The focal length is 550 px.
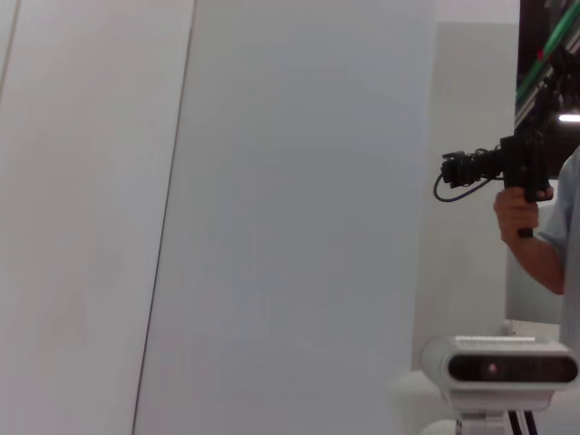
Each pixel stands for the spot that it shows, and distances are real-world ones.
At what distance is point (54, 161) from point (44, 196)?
3.8 cm

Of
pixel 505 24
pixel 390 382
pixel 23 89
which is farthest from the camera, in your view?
pixel 505 24

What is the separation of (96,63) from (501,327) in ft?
5.091

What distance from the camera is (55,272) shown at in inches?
23.14

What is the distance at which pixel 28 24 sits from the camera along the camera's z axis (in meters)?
0.507

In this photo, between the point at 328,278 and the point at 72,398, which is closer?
the point at 72,398

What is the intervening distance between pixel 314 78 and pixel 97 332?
0.492 m

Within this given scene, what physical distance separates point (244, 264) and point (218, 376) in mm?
168

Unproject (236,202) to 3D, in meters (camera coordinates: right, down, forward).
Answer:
(-0.073, -0.027, 0.858)

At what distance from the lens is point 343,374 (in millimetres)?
794

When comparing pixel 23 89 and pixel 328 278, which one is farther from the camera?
pixel 328 278

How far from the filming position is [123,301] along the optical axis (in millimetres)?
752

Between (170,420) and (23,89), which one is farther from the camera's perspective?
(170,420)

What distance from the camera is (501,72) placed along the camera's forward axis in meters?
1.732

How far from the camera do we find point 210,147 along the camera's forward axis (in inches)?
34.52

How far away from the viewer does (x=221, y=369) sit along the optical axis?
81.5cm

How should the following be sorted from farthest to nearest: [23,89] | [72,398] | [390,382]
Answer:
[390,382] > [72,398] > [23,89]

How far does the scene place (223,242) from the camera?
850 millimetres

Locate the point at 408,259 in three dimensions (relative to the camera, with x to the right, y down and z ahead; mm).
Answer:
(184, 59, 818)

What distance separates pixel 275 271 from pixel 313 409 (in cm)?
20.3

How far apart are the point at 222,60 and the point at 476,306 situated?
4.172 ft

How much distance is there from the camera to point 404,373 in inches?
31.08

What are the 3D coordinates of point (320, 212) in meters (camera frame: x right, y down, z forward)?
(0.055, -0.011, 0.839)
